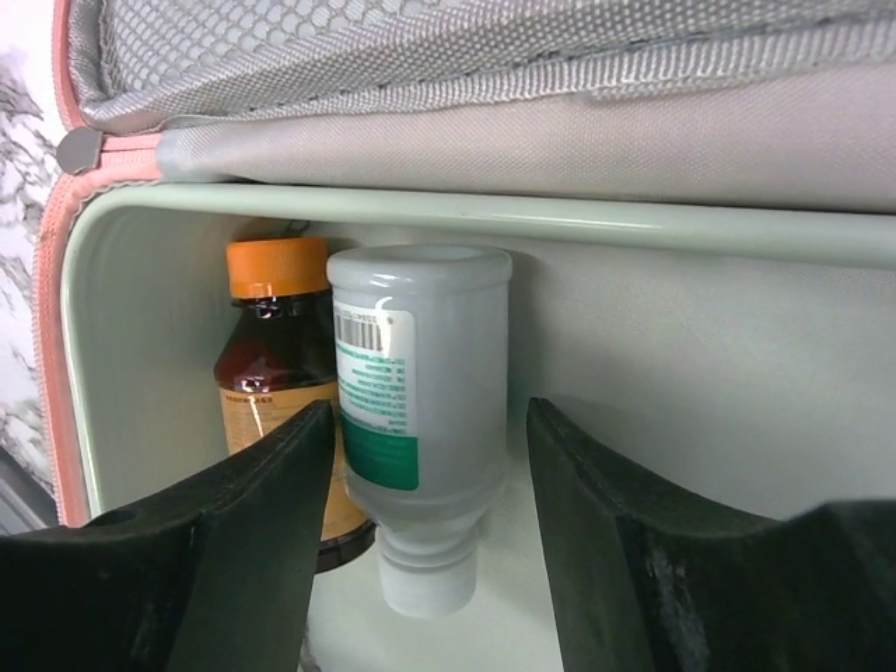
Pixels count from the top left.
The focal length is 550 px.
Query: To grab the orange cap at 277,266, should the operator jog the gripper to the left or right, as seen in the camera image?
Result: Left
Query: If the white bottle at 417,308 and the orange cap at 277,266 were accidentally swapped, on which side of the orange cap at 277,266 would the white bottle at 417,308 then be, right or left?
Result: Left
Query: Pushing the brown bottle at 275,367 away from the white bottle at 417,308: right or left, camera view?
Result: Left
